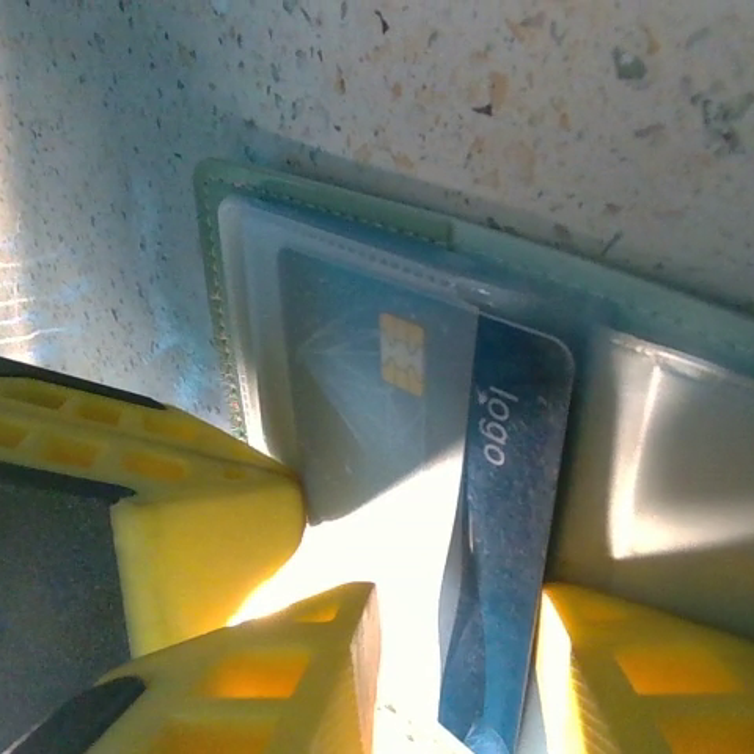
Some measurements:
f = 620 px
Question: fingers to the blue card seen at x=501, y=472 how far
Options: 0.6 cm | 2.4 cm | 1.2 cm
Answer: 2.4 cm

